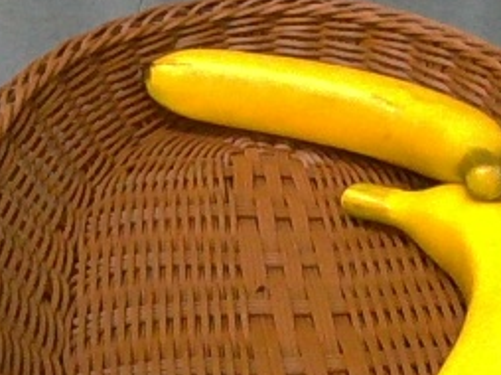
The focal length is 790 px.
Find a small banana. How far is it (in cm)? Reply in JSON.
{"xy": [393, 121], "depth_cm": 35.5}
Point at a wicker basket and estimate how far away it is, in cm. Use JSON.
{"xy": [200, 354], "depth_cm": 28.6}
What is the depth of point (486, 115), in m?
0.34
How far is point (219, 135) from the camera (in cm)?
41.4
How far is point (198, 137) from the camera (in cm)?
41.2
